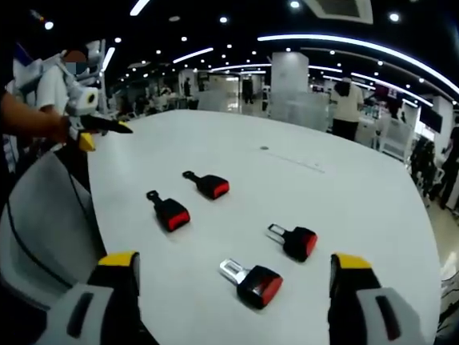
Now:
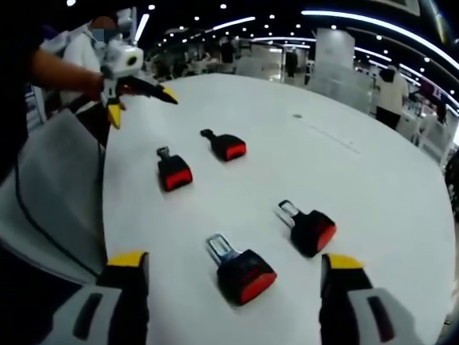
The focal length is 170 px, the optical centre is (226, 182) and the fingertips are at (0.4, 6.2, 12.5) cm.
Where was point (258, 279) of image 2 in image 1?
[271, 285]
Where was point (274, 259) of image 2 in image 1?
[276, 269]
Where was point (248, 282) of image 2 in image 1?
[263, 289]
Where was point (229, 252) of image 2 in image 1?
[241, 271]
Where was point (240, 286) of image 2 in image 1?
[258, 294]
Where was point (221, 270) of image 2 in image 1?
[241, 285]
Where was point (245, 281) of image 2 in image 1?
[261, 289]
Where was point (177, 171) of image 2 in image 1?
[177, 214]
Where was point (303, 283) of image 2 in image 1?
[303, 281]
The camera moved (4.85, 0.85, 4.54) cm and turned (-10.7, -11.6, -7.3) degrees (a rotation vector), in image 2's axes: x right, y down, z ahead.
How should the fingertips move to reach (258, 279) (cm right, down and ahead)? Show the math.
In image 1: (271, 285)
Lens distortion: large, but it mostly cancels out here
With the camera's turn undone = (271, 285) rotated by (10.7, 11.6, 7.3) degrees = (293, 257)
Shift in x = 293 - 258 = 35 px
Pixels from centre = 293 - 226 = 67 px
Depth = (focal length × move right - pixels from centre × move ahead) / shift = (170 × 4.85 - 67 × 4.54) / 35 = (824.5 - 304.18) / 35 = 520.32 / 35 = 14.9 cm
Right of the camera ≈ 3.3 cm
Down from the camera ≈ 9.8 cm
Offset = (right, down, depth) - fingertips = (3.3, 9.8, 14.9) - (0.4, 6.2, 12.5) = (2.9, 3.6, 2.4) cm
Would the fingertips close on that exact spot? no
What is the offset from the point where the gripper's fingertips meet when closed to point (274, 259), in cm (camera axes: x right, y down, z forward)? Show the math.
In image 1: (276, 269)
Lens distortion: large, but it mostly cancels out here
With the camera's turn undone = (276, 269) rotated by (10.7, 11.6, 7.3) degrees = (301, 244)
Shift in x = 301 - 274 = 27 px
Pixels from centre = 301 - 226 = 75 px
Depth = (focal length × move right - pixels from centre × move ahead) / shift = (170 × 4.85 - 75 × 4.54) / 27 = (824.5 - 340.5) / 27 = 484 / 27 = 17.9 cm
Right of the camera ≈ 5.7 cm
Down from the camera ≈ 9.0 cm
Offset = (right, down, depth) - fingertips = (5.7, 9.0, 17.9) - (0.4, 6.2, 12.5) = (5.3, 2.8, 5.4) cm
Would the fingertips close on that exact spot? no
